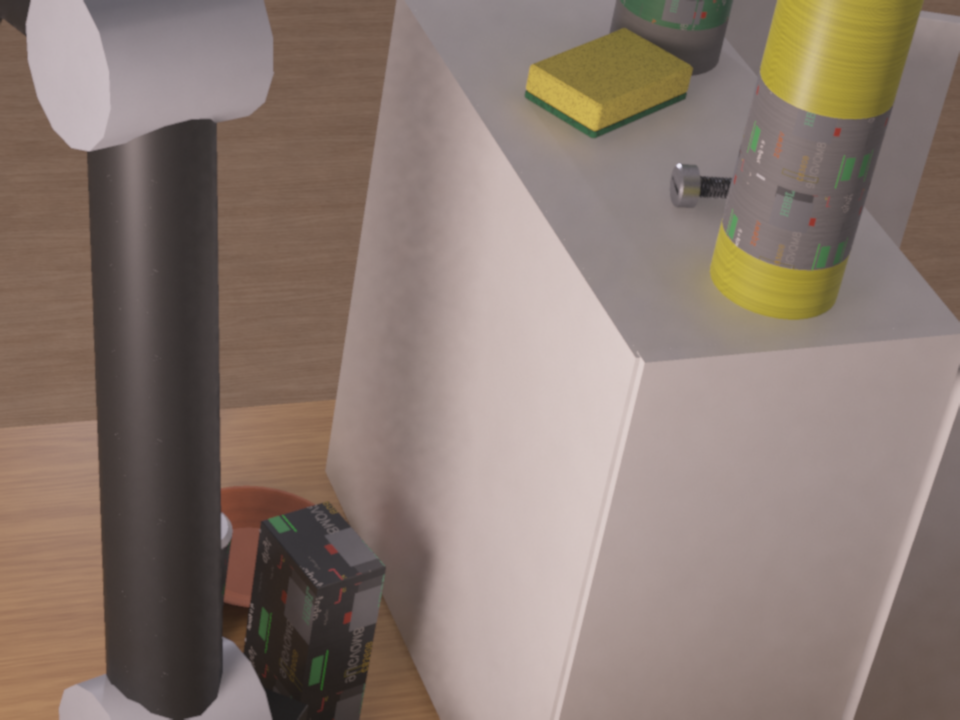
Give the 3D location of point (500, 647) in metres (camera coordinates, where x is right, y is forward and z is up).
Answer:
(0.015, 1.827, -0.214)

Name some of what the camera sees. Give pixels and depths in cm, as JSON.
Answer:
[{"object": "sponge", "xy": [608, 82], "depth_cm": 179.0}]

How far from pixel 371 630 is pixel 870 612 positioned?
15.04 inches

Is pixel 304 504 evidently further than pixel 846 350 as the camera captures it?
Yes

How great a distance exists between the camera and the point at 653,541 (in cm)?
166.3

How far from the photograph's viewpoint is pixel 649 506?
1641mm

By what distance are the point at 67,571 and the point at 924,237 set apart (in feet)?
8.067

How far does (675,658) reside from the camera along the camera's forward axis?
1745 millimetres

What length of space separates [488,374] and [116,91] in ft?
1.494

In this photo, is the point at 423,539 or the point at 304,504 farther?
the point at 304,504

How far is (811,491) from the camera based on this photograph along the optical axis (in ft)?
5.535

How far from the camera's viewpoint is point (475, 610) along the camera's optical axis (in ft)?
6.135

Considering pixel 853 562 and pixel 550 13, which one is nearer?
pixel 853 562

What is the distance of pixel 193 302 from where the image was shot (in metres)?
1.552

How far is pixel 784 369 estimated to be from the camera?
5.268 ft

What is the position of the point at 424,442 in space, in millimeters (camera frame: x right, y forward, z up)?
(-44, 1946, -65)

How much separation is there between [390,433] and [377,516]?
0.088 m

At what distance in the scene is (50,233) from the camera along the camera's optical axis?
380.3 centimetres
